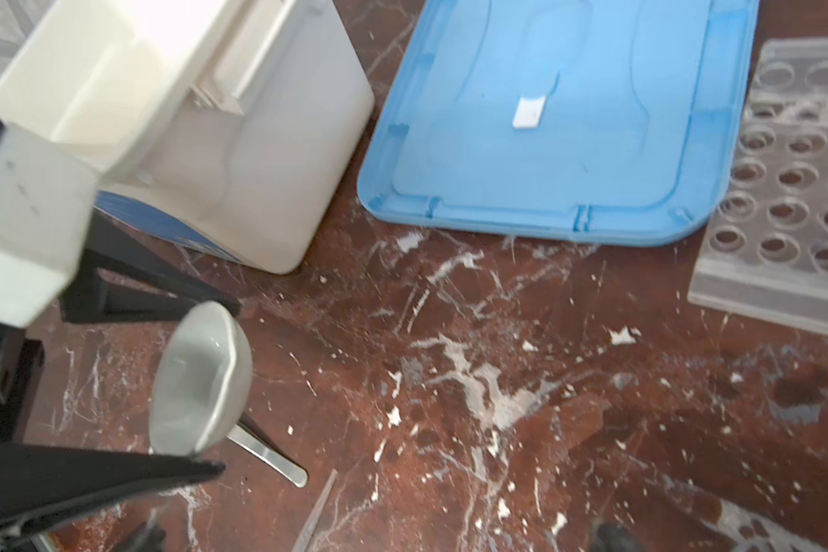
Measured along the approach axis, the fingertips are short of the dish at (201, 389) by 3.6 in.
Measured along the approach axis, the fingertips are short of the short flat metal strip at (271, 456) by 6.8 in.
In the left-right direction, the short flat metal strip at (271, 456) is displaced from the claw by 2.7 in to the left.
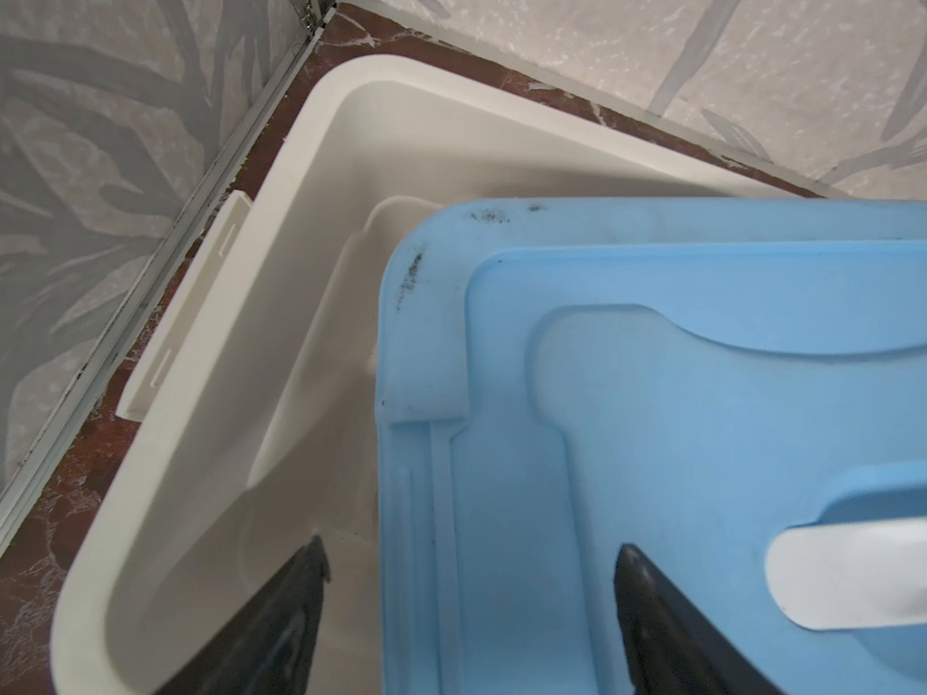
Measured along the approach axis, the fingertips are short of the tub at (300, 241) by 3.9 in.
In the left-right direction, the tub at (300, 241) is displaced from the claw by 2.6 in to the left.
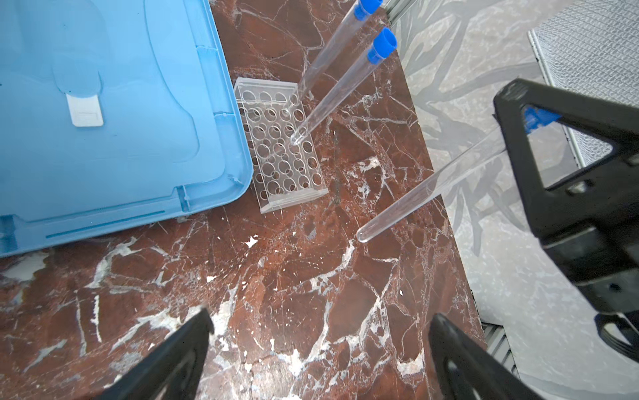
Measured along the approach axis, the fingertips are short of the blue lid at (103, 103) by 5.9 in.
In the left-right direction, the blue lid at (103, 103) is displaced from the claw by 7.2 in to the left.
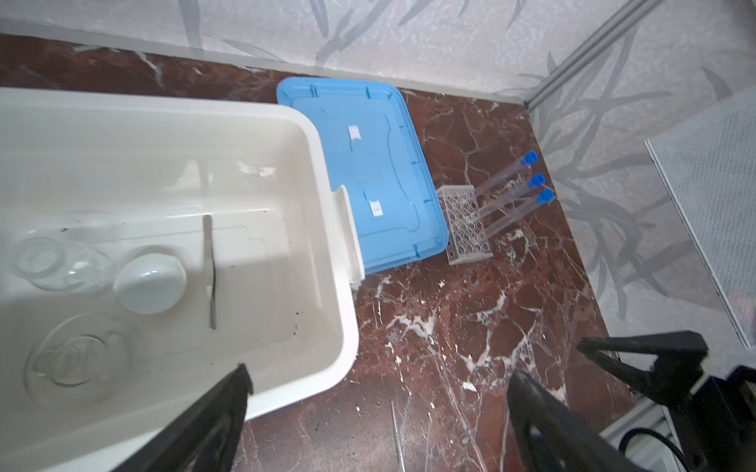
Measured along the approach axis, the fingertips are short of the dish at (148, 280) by 7.6 in.
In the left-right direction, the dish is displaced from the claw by 10.2 in to the left.
